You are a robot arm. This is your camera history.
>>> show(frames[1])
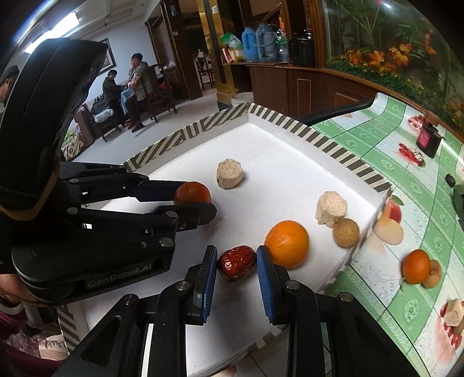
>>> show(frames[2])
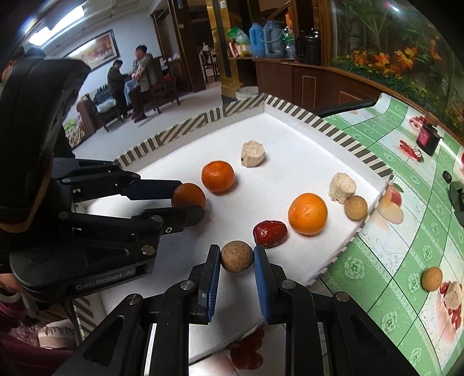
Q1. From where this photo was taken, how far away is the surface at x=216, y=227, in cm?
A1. I'd say 16.0 cm.

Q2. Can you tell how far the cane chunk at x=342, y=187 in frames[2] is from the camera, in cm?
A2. The camera is 14.9 cm from the cane chunk at x=342, y=187 in frames[2].

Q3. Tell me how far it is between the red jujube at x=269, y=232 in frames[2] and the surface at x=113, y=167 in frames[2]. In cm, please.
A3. Best guess: 14.5 cm.

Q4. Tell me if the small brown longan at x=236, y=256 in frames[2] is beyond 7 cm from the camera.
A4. Yep

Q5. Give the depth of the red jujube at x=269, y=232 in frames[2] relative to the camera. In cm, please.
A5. The depth is 13.5 cm.

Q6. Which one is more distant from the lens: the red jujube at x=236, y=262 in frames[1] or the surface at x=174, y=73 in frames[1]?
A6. The surface at x=174, y=73 in frames[1] is deeper.

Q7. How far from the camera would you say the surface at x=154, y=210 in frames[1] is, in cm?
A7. 10.9 cm, roughly.

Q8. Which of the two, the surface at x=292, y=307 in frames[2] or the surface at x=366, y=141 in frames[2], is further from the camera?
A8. The surface at x=366, y=141 in frames[2] sits farther back.

